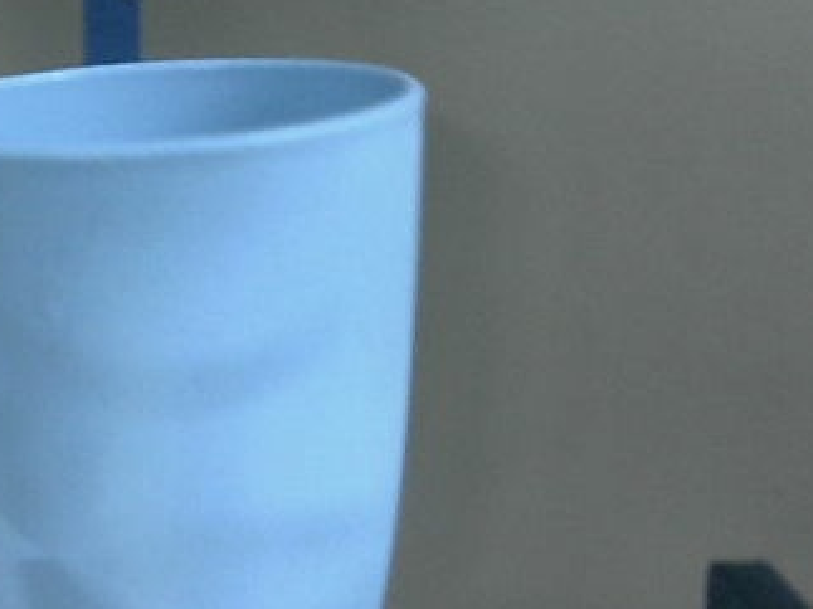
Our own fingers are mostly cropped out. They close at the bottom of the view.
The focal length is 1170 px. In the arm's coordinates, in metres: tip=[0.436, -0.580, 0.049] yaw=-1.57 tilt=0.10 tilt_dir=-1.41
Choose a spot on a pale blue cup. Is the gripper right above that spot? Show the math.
Pale blue cup: pixel (157, 257)
Spot straight below the gripper: (325, 565)
Gap right in the image: about -0.023 m
Gap up in the image: about 0.047 m
Image right, in the arm's axes = (cos(yaw), sin(yaw)) = (cos(-1.57), sin(-1.57)) = (0.001, -1.000)
Image up, in the arm's axes = (-sin(yaw), cos(yaw)) = (1.000, 0.001)
Move = gap right * image right + gap up * image up = -0.023 * (0.001, -1.000) + 0.047 * (1.000, 0.001) = (0.047, 0.023) m
New position = tip + move = (0.436, -0.580) + (0.047, 0.023) = (0.483, -0.557) m
Distance to move = sqrt(0.047^2 + 0.023^2) = 0.052 m
Lined up (within 0.02 m)? 0.052 >= 0.02, so no
